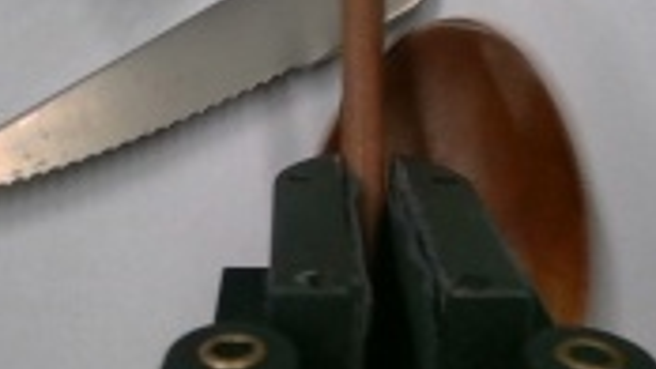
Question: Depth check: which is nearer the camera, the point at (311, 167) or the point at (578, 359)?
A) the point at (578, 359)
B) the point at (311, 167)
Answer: A

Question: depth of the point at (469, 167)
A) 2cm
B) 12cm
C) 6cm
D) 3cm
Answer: B

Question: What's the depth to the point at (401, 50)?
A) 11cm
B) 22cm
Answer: A

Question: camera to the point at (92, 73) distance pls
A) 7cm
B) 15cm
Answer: B

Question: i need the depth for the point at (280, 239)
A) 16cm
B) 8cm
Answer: B

